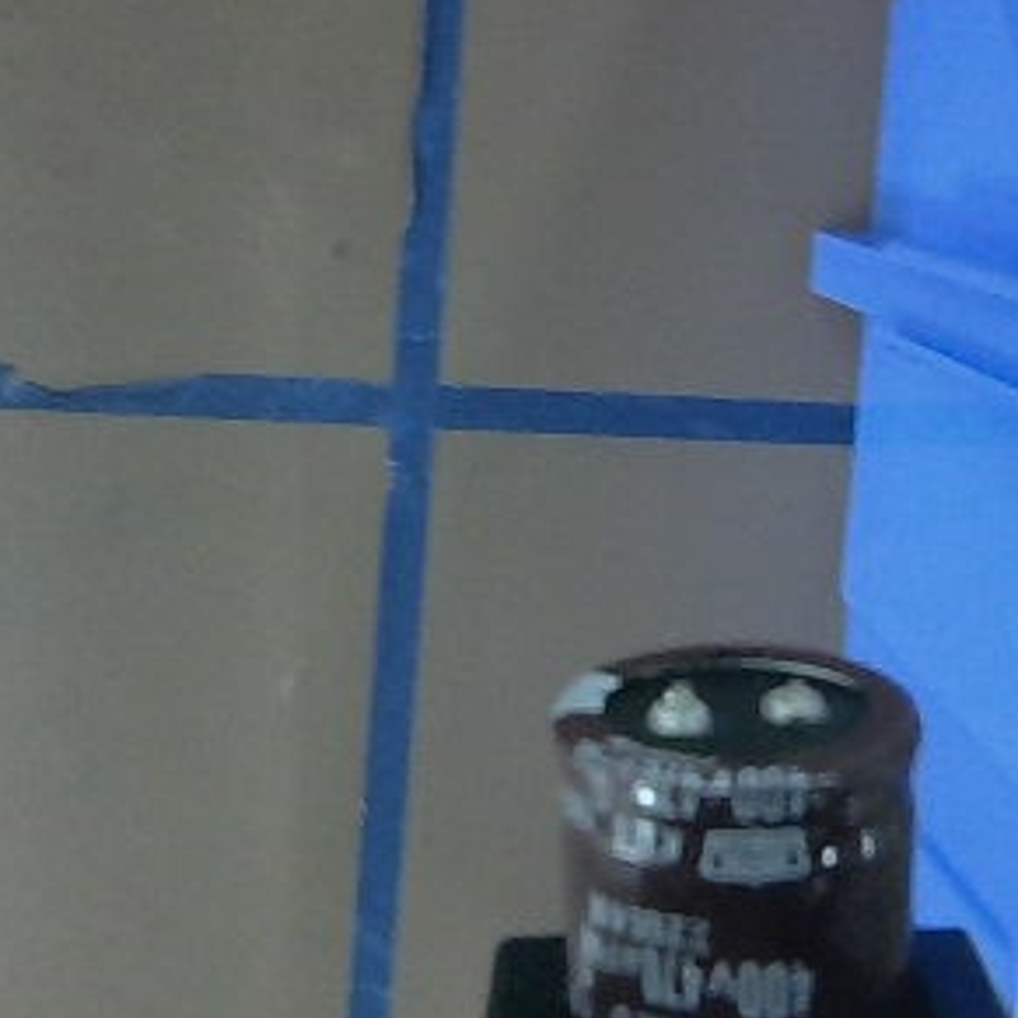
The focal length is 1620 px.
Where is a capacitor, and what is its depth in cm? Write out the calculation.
Position in the image: (736, 781)
Opposite edges: (568, 960), (907, 960)
Size in pixels = 907 - 568 = 339 px
Actual size ≈ 2.8 cm
Distance = focal length · actual size / size in pixels = 1620 · 2.8 / 339 = 13.4 cm
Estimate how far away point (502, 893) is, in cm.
37.7
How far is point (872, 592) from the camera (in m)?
0.346
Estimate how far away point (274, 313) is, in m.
0.340
